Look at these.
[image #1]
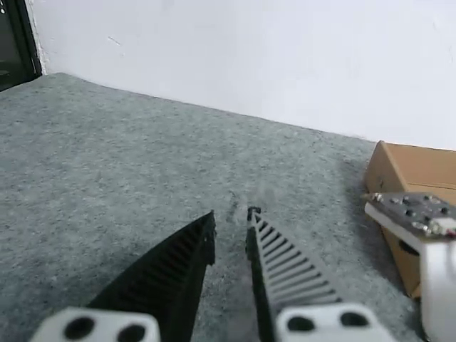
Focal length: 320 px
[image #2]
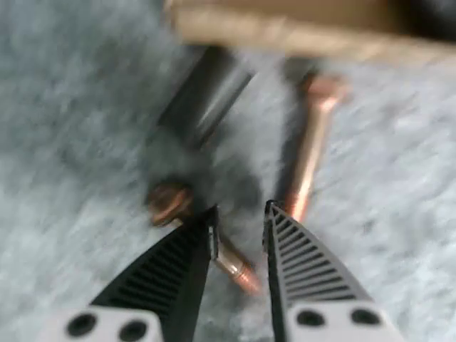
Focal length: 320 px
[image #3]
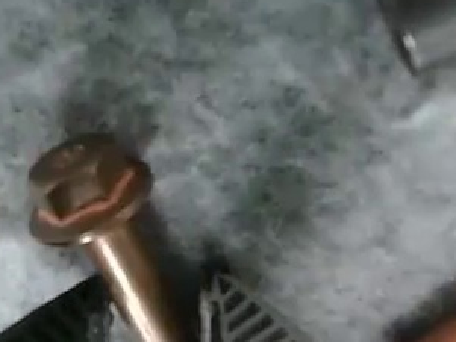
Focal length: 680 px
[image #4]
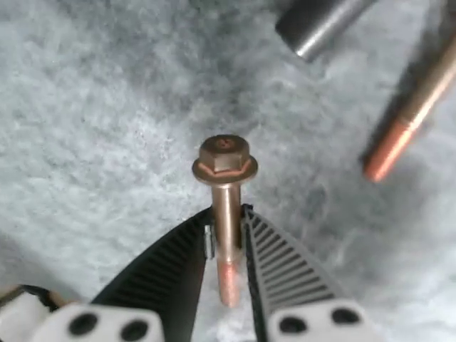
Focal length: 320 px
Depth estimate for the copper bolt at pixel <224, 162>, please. About 10.0 centimetres
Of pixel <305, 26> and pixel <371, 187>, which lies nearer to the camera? Pixel <305, 26>
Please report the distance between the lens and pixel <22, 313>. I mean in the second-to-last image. About 11.7 centimetres
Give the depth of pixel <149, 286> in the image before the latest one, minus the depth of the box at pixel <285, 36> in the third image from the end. 3.3 centimetres
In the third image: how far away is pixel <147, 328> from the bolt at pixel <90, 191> About 2.7 centimetres
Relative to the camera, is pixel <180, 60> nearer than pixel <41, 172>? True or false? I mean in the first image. False
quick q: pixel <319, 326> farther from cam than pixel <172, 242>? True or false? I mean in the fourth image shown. False
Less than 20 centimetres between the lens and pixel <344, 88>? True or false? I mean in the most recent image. True
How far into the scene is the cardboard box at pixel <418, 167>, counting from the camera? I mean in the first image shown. About 34.7 centimetres
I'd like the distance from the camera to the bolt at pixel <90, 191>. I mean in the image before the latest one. About 9.8 centimetres
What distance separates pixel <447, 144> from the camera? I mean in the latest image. About 12.6 centimetres
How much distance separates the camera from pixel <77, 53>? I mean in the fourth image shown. About 13.4 centimetres
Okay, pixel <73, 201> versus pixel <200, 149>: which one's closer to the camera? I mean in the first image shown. Pixel <73, 201>
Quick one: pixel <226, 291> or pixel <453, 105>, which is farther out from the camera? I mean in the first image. Pixel <453, 105>
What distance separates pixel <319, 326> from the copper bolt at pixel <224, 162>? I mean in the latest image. About 5.2 centimetres
